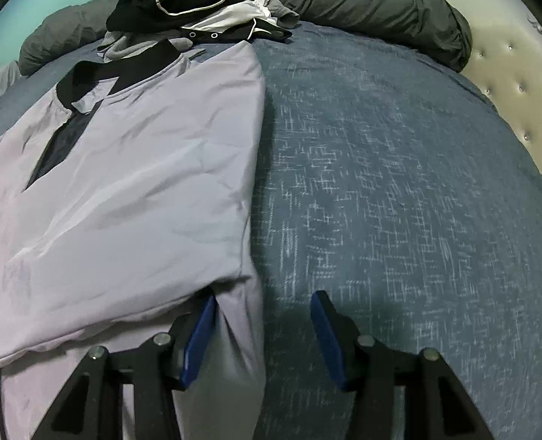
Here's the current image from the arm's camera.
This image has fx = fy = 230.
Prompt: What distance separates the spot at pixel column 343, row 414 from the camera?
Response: 8.9 cm

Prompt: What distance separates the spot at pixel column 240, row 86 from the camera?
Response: 17.4 cm

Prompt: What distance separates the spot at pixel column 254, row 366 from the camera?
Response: 9.5 cm

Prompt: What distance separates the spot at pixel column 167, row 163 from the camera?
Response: 14.0 cm

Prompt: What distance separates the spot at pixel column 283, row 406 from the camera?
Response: 9.3 cm

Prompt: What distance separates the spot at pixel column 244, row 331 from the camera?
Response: 9.8 cm

